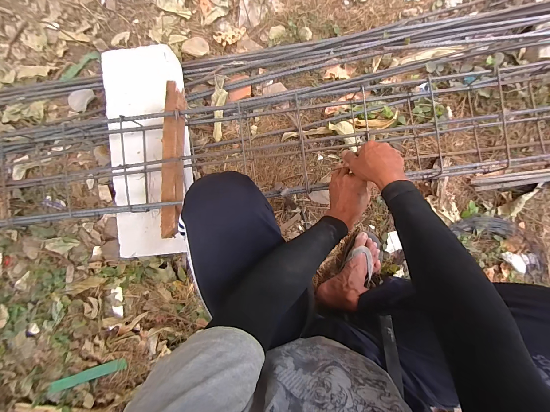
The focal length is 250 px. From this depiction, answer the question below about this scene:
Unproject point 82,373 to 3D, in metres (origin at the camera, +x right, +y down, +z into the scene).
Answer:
(-0.548, 0.477, 0.703)

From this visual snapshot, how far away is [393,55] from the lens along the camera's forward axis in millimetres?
739

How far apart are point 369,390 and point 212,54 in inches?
35.50

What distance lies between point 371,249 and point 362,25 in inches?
26.29

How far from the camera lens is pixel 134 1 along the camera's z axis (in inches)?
30.43

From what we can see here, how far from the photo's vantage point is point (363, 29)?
0.746m

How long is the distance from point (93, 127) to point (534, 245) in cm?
133.0

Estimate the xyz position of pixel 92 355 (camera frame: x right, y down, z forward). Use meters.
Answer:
(-0.527, 0.431, 0.714)

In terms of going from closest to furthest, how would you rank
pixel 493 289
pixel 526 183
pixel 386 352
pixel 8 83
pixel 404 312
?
pixel 493 289 < pixel 386 352 < pixel 404 312 < pixel 526 183 < pixel 8 83

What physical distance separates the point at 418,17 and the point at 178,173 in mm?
829

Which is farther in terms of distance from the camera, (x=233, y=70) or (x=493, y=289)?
(x=233, y=70)

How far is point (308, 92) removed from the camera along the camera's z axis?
2.455ft

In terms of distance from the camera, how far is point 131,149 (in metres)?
0.658

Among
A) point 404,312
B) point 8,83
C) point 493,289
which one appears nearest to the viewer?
point 493,289

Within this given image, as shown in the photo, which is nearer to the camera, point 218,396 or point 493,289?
point 218,396

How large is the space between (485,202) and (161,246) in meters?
0.916

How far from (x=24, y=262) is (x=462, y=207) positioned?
1.308m

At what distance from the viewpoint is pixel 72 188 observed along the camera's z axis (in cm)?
75.9

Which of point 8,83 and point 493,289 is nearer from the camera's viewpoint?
point 493,289

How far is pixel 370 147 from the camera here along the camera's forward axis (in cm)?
46.4

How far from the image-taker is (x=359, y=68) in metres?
0.748

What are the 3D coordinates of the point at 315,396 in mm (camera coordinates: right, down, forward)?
(49, 233, 302)

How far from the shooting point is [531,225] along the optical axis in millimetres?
689
